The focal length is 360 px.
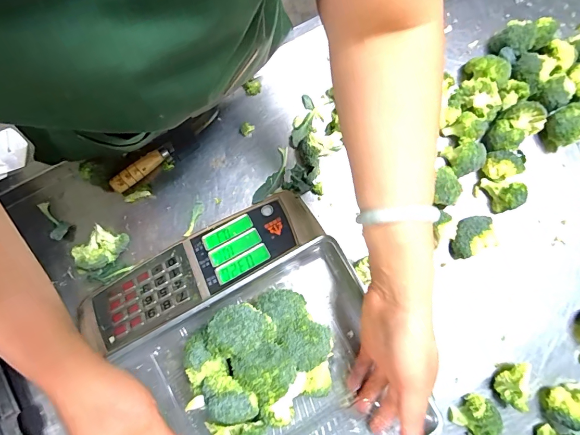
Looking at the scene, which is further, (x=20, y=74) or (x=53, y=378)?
(x=53, y=378)

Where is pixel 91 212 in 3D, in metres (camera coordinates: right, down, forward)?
(-0.308, -0.007, 0.551)

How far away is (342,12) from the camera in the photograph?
0.893 ft

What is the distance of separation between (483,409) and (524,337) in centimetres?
12.2

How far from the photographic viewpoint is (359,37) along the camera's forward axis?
28.1 cm

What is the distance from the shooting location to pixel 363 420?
38.5cm

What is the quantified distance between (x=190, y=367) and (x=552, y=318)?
0.50 meters

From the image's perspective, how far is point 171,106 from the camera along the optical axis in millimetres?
269

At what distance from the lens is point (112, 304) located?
0.46 metres

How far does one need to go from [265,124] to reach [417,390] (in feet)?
1.38

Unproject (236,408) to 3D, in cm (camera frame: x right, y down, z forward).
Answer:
(-4.8, 17.0, 32.1)

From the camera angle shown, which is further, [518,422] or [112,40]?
[518,422]

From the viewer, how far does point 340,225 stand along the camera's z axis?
543mm

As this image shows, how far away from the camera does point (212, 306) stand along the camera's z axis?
41.2cm

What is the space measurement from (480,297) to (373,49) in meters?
0.42

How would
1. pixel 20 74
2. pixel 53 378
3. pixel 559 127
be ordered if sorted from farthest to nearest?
pixel 559 127
pixel 53 378
pixel 20 74

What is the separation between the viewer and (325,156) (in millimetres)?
554

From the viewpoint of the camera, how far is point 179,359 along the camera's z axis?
39.4cm

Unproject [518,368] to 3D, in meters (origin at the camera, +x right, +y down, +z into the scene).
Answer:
(0.299, 0.198, 0.482)

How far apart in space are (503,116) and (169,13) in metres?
0.51

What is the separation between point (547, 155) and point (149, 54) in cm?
61.2

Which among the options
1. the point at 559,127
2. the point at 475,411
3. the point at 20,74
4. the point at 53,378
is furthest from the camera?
the point at 559,127

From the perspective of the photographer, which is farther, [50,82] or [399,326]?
[399,326]
